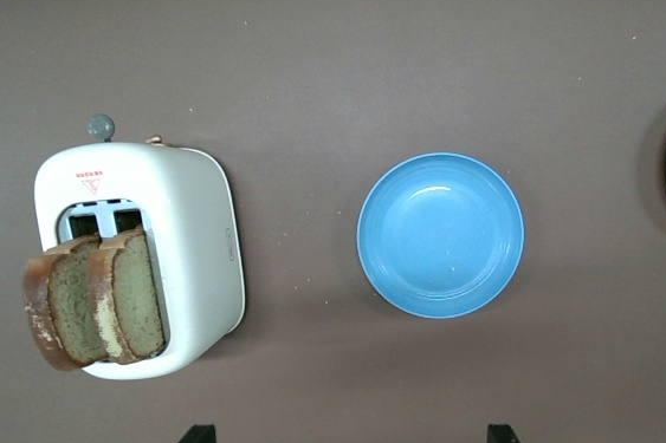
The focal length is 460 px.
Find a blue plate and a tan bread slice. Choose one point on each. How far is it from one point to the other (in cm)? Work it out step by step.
Blue plate: at (440, 223), depth ≈ 56.1 cm
Tan bread slice: at (56, 297), depth ≈ 35.7 cm
Offset across the image ≈ 33.6 cm
Depth offset = 56.1 − 35.7 = 20.4 cm
Total distance = √(offset across the image² + depth offset²) = √(33.6² + 20.4²) = 39.3 cm
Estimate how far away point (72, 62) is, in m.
0.541
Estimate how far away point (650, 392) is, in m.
0.599
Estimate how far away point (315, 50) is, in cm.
53.6
